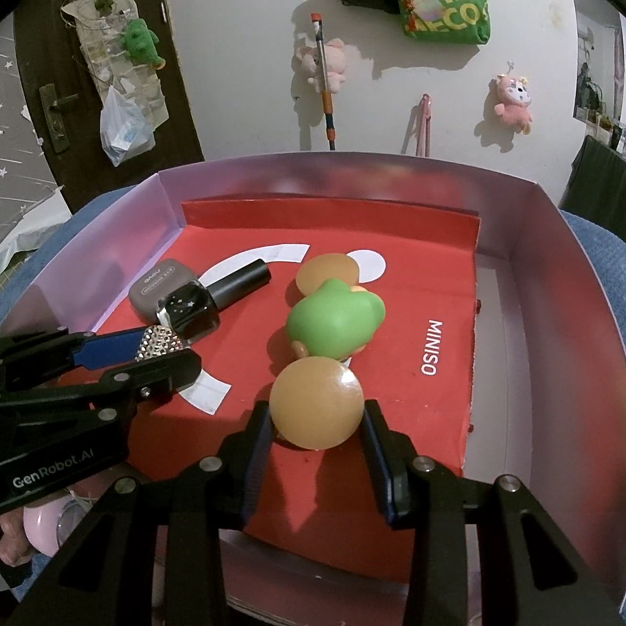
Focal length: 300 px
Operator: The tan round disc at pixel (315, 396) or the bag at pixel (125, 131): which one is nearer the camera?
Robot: The tan round disc is closer.
